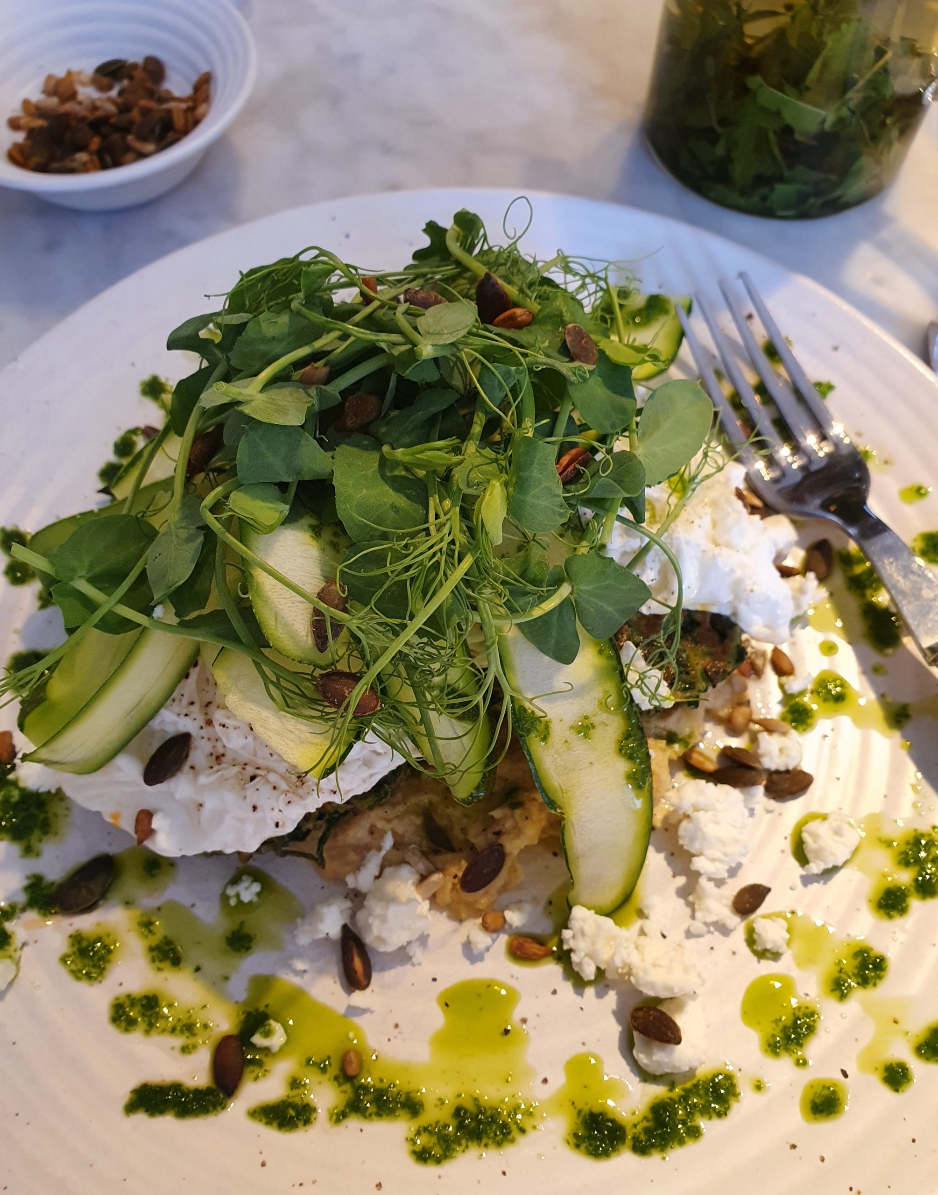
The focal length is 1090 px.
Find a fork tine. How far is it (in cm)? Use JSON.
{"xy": [771, 376], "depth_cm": 27.1}
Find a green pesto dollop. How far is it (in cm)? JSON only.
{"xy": [469, 1131], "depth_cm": 21.8}
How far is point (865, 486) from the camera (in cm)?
26.0
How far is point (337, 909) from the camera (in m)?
0.239
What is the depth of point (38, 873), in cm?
23.6
